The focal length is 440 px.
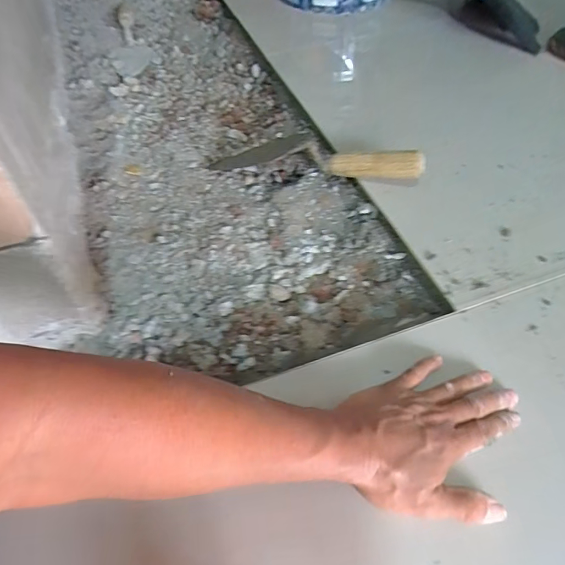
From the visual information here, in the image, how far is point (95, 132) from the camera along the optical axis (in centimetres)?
70.9

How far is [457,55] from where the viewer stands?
2.814ft

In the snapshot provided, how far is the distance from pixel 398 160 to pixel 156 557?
1.529 ft

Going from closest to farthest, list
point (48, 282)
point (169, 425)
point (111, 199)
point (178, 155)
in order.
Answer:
point (169, 425) → point (48, 282) → point (111, 199) → point (178, 155)

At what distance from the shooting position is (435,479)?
31.8cm

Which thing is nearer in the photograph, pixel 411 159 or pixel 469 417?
pixel 469 417

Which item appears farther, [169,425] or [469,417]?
[469,417]

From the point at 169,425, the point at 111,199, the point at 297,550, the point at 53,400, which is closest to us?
the point at 53,400

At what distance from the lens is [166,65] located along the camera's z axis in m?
0.872

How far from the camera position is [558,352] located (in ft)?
1.348

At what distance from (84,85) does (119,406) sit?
0.763 meters

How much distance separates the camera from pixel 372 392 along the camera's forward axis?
0.368m

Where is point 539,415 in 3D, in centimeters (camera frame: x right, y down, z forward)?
(22.0, 11.4, 37.3)

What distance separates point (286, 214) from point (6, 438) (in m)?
0.451

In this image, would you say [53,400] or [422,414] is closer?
[53,400]

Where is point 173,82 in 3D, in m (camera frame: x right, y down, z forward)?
(-0.207, -0.382, 0.832)

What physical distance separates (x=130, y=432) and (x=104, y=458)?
0.050 ft

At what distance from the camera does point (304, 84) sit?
3.505 ft

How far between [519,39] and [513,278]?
2.016ft

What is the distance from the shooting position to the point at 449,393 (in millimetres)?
368

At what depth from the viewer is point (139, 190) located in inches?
25.00

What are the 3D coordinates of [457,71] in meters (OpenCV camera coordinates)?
(0.339, -0.410, 0.848)

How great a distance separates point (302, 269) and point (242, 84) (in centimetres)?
46.2
